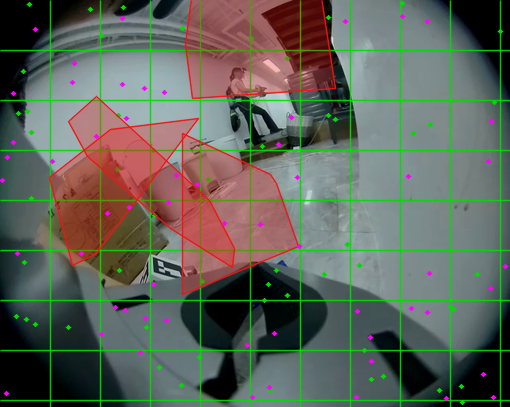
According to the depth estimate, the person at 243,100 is one hundred sixty-nine centimetres from the camera.
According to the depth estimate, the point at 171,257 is forty-eight centimetres from the camera.
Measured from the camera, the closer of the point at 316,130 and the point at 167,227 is the point at 167,227.
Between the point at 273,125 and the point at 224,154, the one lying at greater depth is the point at 273,125.
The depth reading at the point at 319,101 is one hundred thirty-four centimetres.
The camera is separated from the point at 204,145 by one hundred twenty-two centimetres.
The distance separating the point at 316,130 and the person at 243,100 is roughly one hundred thirty-four centimetres.
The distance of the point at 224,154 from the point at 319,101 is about one hundred sixty centimetres.
